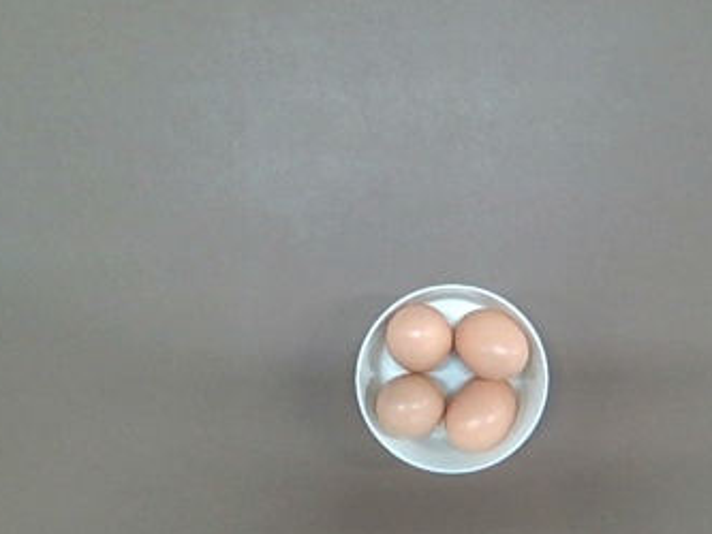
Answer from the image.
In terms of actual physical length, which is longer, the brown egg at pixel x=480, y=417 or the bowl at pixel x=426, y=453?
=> bowl
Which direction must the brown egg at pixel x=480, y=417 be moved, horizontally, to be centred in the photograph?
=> left
